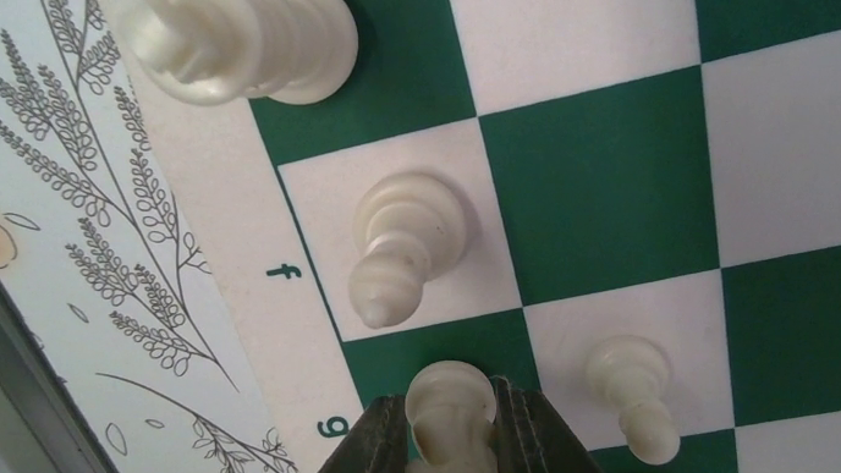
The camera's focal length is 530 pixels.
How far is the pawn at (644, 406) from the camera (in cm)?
9.4
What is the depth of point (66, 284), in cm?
10.7
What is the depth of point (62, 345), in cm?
11.2
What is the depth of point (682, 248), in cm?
9.5
